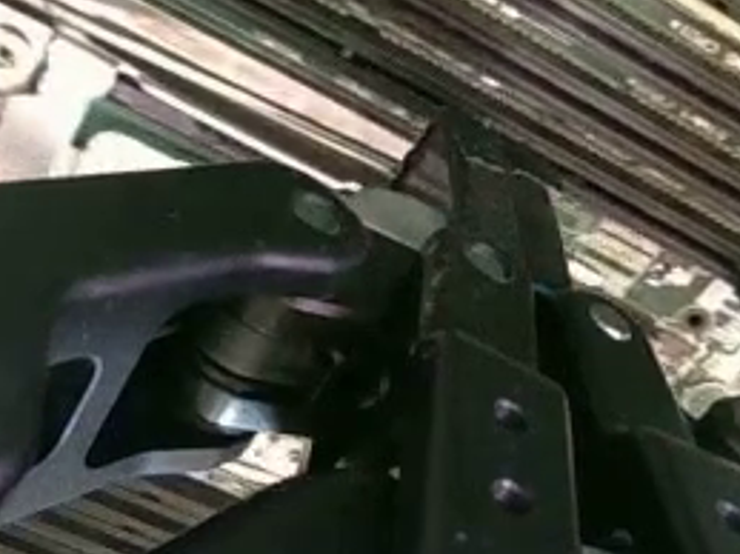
Less than 50 centimetres from the camera: is that where the spot at pixel <150, 521> is?
yes
Which one is less deep in the scene, the spot at pixel <638, 441> or the spot at pixel <672, 164>?
spot at pixel <638, 441>
Looking at this photo, what's the depth of the spot at pixel <307, 438>? I need it in cm. Round it. Leave out the unit.
11
What's the depth to the spot at pixel <107, 429>? I need it in cm. Round it. Leave out the unit.
10
How far back from the lens is the spot at pixel <198, 366>? I need it in cm. Round it. Leave out the unit.
11
How far from the camera would you say the spot at pixel <658, 158> is? I need it in cm. Round it. Leave out the unit.
16
How distant is the spot at pixel <658, 158> from the spot at pixel <307, 438>? I need it in cm. Round it. Leave out the unit.
8
Can you measure the spot at pixel <638, 441> to the spot at pixel <107, 429>? I need it in cm. Round it. Leave out the unit.
5
